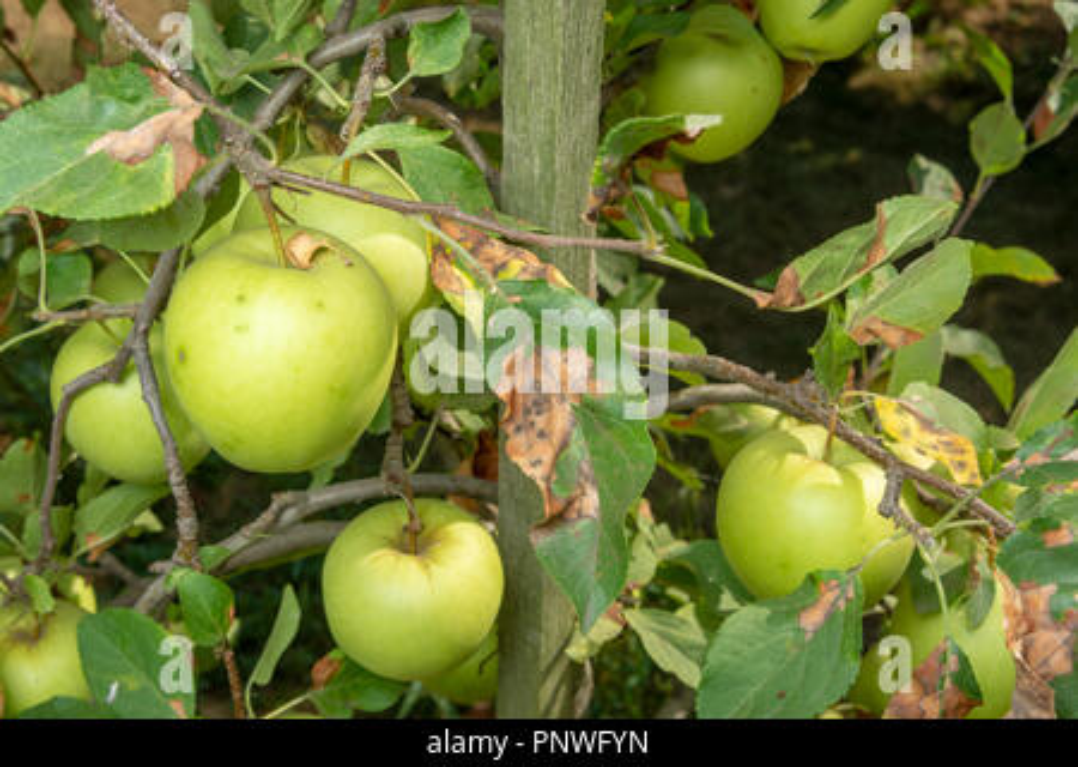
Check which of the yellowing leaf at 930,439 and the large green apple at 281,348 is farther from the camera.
The yellowing leaf is the farther one.
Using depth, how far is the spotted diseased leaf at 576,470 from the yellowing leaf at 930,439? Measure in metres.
My estimate is 0.161 metres.
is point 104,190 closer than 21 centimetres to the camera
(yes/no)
no
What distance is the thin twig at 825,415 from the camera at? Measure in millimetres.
Close to 616 millimetres.
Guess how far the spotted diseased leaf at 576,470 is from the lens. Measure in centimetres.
Its depth is about 50.4 centimetres.
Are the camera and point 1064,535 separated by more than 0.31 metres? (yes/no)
yes
